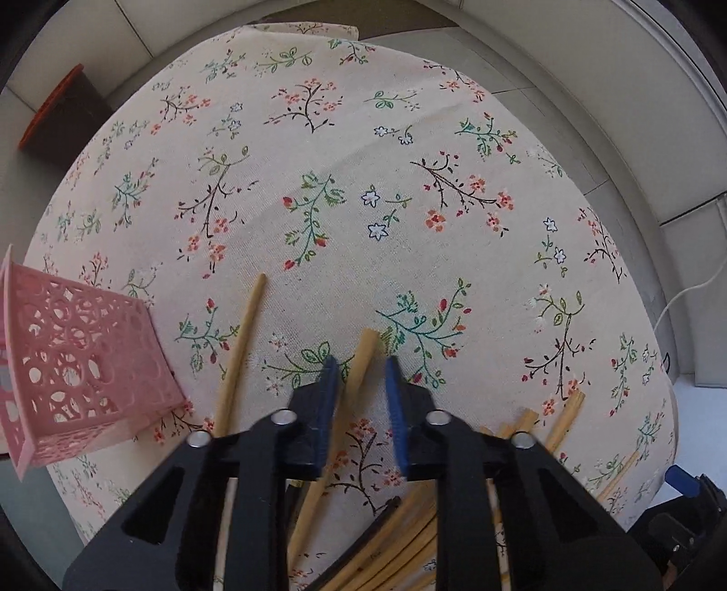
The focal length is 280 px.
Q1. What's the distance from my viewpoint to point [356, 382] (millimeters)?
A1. Roughly 122 millimeters

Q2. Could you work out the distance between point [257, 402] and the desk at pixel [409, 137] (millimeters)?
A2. Roughly 163 millimeters

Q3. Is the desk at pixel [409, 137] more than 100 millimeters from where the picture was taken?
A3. Yes

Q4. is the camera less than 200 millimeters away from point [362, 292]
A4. Yes

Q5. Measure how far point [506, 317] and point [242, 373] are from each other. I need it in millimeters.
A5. Roughly 133 millimeters

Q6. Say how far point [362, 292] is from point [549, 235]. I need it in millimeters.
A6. Roughly 110 millimeters

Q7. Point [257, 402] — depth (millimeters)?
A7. Roughly 123 millimeters

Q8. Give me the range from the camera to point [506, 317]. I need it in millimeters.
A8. Roughly 126 millimeters

